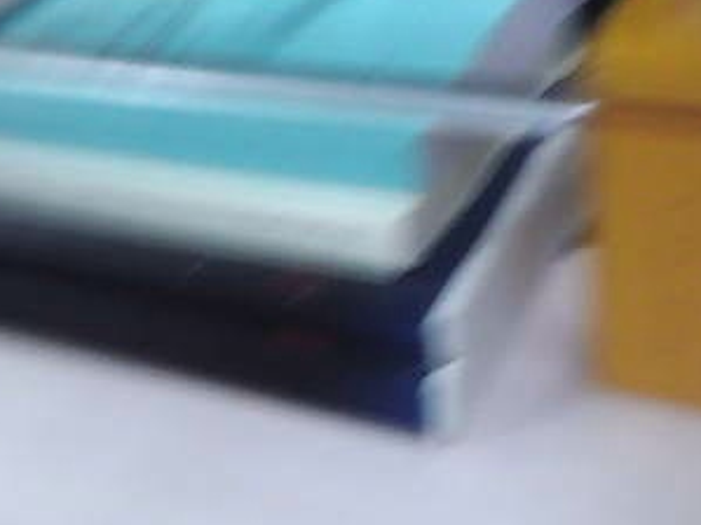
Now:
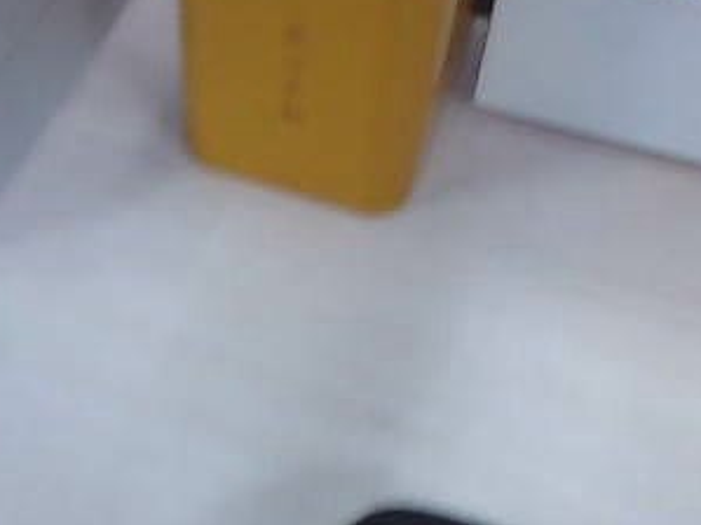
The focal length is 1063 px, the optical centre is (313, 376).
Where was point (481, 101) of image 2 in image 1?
out of view
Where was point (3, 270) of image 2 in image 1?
[480, 456]
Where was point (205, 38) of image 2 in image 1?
[613, 306]
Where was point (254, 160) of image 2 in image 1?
[645, 383]
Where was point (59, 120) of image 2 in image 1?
[507, 364]
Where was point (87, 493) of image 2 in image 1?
out of view
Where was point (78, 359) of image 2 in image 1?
[533, 510]
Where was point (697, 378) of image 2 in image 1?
out of view
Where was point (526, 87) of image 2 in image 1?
out of view
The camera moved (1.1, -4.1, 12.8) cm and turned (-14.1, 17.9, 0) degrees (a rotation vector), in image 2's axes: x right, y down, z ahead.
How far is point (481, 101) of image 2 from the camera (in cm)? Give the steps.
In image 1: out of view, so can't triangulate
Estimated depth ≈ 27.7 cm
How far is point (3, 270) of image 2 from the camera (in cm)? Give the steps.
In image 1: (480, 456)
Lens distortion: small
Corrected for the turn = (480, 456) rotated by (14.1, -17.9, 0) degrees = (143, 190)
Disparity in x = 143 − 3 = 140 px
Pixels from centre = 143 − 313 = -170 px
Depth = (focal length × move right − pixels from centre × move ahead) / disparity = (1063 × 1.1 − (-170) × 12.8) / 140 = (1169.3 − (-2176)) / 140 = 3345.3 / 140 = 23.9 cm
